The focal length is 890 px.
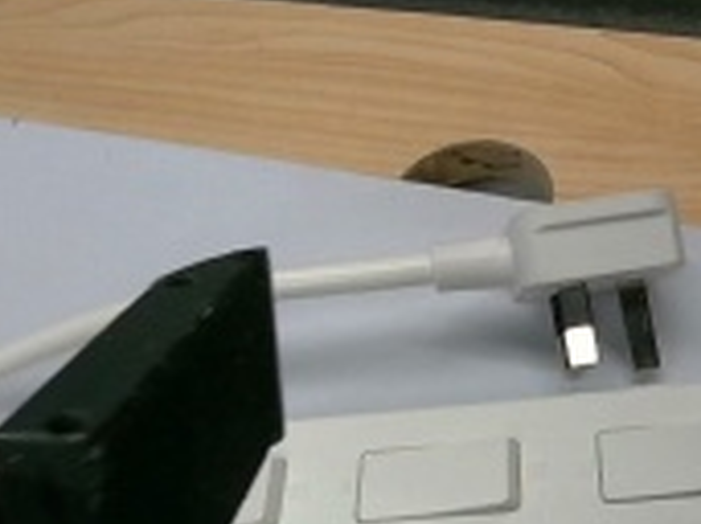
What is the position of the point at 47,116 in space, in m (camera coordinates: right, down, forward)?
(-0.108, -0.054, 0.353)

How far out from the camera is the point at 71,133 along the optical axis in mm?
304

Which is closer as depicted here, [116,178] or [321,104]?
[116,178]

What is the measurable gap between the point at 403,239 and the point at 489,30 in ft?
0.388

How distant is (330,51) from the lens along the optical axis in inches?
13.19

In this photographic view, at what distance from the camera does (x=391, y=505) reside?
16.2 centimetres

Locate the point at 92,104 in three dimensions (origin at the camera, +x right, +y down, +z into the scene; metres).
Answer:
(-0.092, -0.058, 0.351)

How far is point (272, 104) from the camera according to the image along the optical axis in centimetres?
32.5

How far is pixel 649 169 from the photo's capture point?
0.846 feet

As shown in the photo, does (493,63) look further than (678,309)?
Yes

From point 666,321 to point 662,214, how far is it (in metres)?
0.033

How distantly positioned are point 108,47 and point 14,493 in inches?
12.85

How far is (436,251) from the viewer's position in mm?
194

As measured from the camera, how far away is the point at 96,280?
0.258m

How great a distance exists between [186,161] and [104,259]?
3.9cm

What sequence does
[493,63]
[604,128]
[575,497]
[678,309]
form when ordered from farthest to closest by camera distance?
[493,63] → [604,128] → [678,309] → [575,497]

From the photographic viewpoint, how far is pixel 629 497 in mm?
149

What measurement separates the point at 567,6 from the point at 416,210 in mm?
1176

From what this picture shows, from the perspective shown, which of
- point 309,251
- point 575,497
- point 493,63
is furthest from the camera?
point 493,63

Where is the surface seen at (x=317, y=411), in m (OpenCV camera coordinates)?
(-0.006, 0.034, 0.212)

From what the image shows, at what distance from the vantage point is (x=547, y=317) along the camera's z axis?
20.9cm

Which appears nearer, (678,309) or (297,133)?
(678,309)

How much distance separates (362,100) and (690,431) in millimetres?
191
